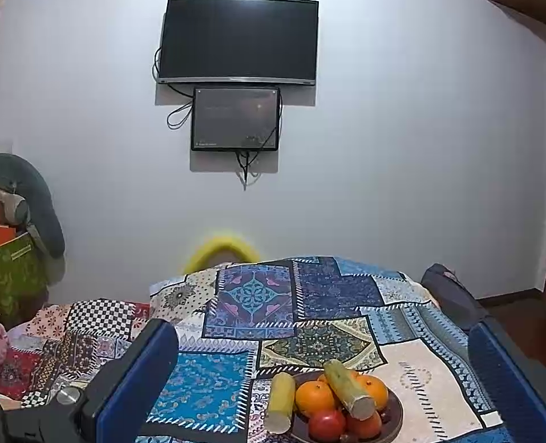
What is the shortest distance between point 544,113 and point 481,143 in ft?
2.17

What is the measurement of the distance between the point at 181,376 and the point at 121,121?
1346 mm

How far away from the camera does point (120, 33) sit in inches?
57.03

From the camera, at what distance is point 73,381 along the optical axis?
0.71 metres

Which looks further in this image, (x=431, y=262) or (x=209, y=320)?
(x=431, y=262)

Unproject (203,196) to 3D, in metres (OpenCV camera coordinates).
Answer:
(-0.332, -0.118, 1.645)

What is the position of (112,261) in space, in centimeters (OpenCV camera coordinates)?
(-82.3, 20.1, 164.4)

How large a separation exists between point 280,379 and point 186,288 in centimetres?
50.7

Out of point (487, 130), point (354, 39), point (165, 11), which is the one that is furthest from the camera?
point (487, 130)

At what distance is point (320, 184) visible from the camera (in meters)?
1.69

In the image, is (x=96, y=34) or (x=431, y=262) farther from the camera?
(x=431, y=262)

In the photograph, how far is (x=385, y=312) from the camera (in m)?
0.77

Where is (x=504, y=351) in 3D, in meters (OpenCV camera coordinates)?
(0.067, 0.039, 0.082)

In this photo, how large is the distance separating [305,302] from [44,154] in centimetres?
153.6

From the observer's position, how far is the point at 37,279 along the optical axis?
144.7cm

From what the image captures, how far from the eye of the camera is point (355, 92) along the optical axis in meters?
1.62

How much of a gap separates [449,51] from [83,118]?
1.98 m

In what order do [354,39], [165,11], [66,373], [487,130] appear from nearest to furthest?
[66,373], [165,11], [354,39], [487,130]

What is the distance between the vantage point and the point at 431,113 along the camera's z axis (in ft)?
5.51

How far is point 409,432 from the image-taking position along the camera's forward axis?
15.89 inches

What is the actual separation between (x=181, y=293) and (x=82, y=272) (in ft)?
3.46

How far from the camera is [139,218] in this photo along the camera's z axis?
1.63 metres

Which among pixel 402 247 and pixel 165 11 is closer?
pixel 165 11
